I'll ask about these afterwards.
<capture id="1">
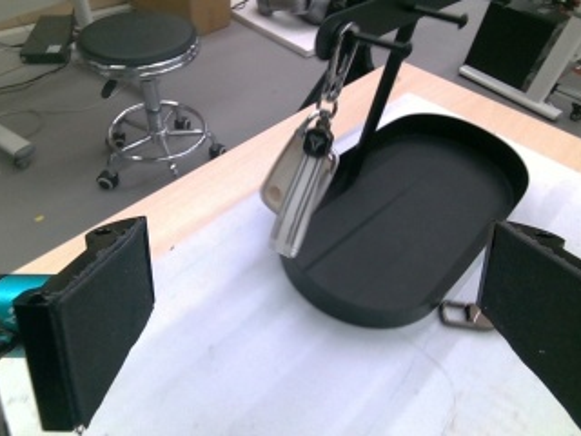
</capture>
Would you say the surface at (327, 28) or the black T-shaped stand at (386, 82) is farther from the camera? black T-shaped stand at (386, 82)
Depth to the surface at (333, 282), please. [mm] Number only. 327
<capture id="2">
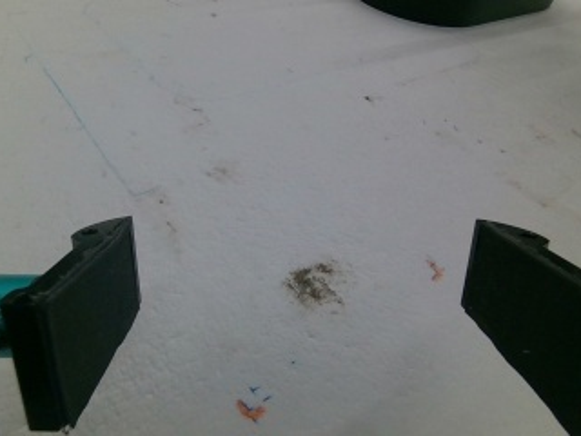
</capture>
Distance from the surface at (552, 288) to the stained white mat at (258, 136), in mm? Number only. 170
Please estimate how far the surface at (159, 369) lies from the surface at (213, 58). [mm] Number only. 218
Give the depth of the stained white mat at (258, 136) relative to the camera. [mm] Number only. 219
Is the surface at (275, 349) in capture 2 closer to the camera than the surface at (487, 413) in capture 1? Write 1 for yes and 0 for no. 1
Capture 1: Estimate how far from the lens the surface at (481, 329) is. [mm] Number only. 311
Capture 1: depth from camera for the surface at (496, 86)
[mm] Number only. 1943
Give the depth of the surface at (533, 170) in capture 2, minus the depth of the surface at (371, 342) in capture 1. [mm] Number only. -51
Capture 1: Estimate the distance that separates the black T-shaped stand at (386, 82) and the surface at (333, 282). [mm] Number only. 174
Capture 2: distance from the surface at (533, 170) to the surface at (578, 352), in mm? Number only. 209
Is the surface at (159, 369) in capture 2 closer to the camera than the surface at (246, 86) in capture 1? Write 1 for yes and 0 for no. 1
